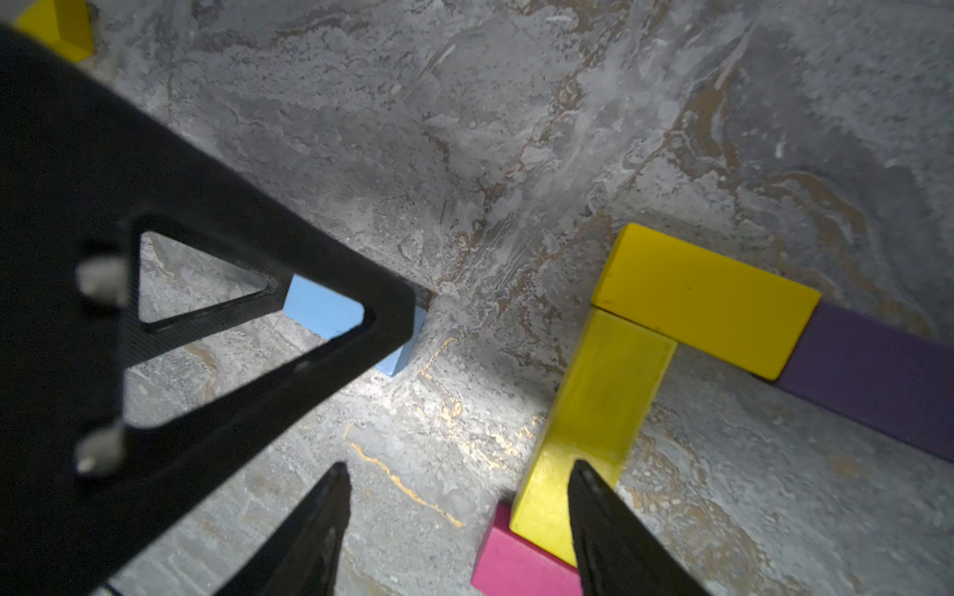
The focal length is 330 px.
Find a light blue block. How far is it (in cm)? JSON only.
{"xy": [326, 311], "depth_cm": 14.7}
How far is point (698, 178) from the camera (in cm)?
12.5
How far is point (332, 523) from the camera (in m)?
0.081
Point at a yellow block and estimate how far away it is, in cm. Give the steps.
Pixel: (621, 358)
Edge pixels: (540, 547), (635, 324)
Apparent size = √((635 - 540)² + (547 - 324)²) = 242 px
Actual size ≈ 8.9 cm
Depth = focal length × actual size / apparent size = 330 × 8.9 / 242 = 12.1 cm
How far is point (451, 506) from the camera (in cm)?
15.5
